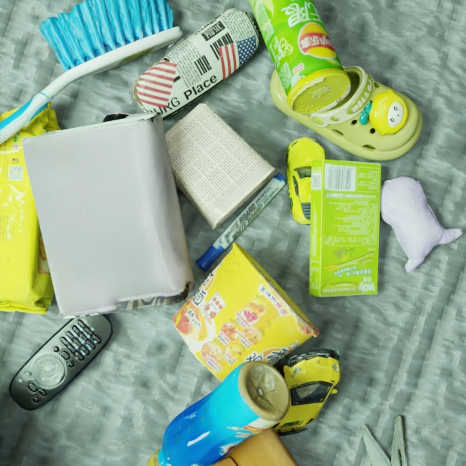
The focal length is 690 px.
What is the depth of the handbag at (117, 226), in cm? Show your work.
Edge pixels: (92, 123), (130, 309)
True size ≈ 20.1 cm
Size in the image = √((130 - 92)² + (309 - 123)²) = 190 px
Distance = focal length · true size / size in the image = 690 · 20.1 / 190 = 73.0 cm
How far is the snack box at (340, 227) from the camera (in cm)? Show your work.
Edge pixels: (346, 161), (344, 296)
True size ≈ 15.7 cm
Size in the image = √((346 - 344)² + (296 - 161)²) = 135 px
Distance = focal length · true size / size in the image = 690 · 15.7 / 135 = 80.2 cm
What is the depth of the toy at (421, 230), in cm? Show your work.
Edge pixels: (384, 181), (433, 249)
True size ≈ 10.0 cm
Size in the image = √((433 - 384)² + (249 - 181)²) = 84 px
Distance = focal length · true size / size in the image = 690 · 10.0 / 84 = 82.1 cm
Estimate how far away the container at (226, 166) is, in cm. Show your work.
Edge pixels: (175, 124), (246, 202)
True size ≈ 11.9 cm
Size in the image = √((246 - 175)² + (202 - 124)²) = 105 px
Distance = focal length · true size / size in the image = 690 · 11.9 / 105 = 78.2 cm
